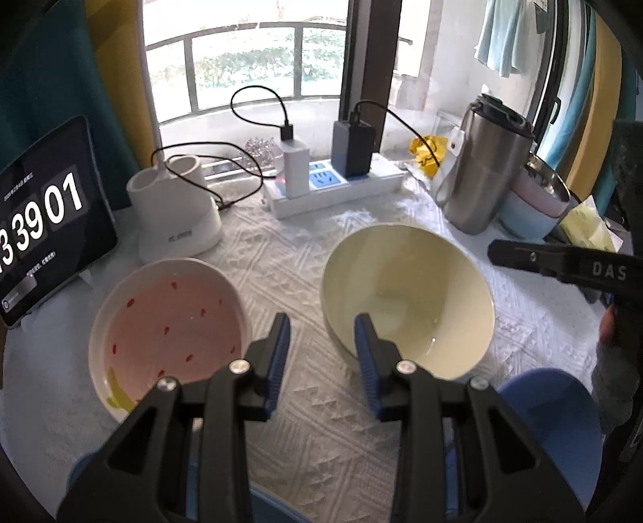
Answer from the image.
- Give me the direct distance from the cream bowl at column 406, row 305 to the spot at column 209, row 192.
- 225 mm
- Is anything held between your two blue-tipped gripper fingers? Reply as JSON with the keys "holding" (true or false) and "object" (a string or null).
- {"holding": false, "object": null}
- Measure the straight-line distance from the spot at column 148, row 168 to the spot at column 264, row 267.
- 181 mm
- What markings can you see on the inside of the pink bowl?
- small red marks
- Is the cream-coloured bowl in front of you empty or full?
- The cream-coloured bowl is empty.
